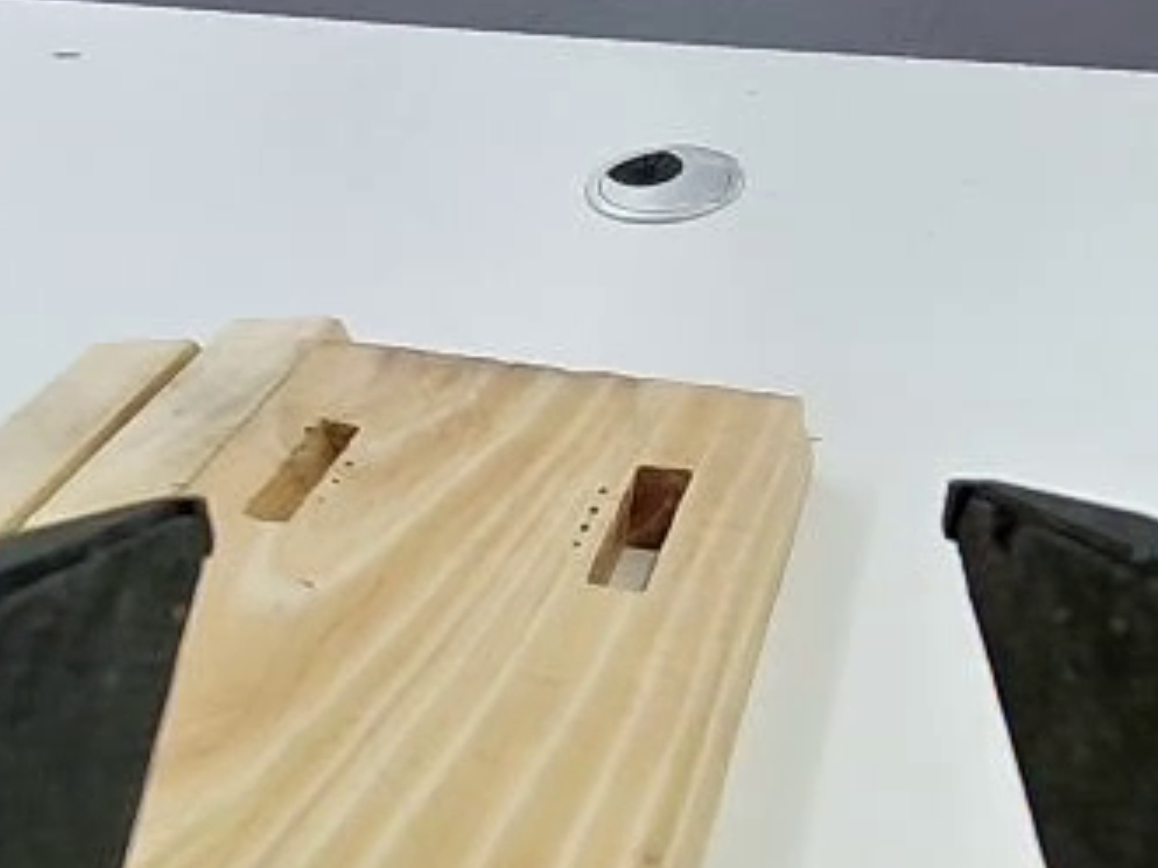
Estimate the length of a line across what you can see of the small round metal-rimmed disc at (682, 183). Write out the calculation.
Real size ≈ 5.6 cm
Endpoints: (589, 183), (743, 183)
Apparent size = 743 - 589 = 154 px
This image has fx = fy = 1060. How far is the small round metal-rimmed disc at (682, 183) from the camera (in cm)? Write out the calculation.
Depth = focal length × real size / apparent size = 1060 × 5.6 / 154 = 38.5 cm
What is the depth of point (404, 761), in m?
0.185
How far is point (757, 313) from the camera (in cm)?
31.4
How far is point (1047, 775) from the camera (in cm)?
8.4
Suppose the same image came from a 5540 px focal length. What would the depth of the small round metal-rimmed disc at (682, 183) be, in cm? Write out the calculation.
Depth = focal length × real size / apparent size = 5540 × 5.6 / 154 = 201.5 cm
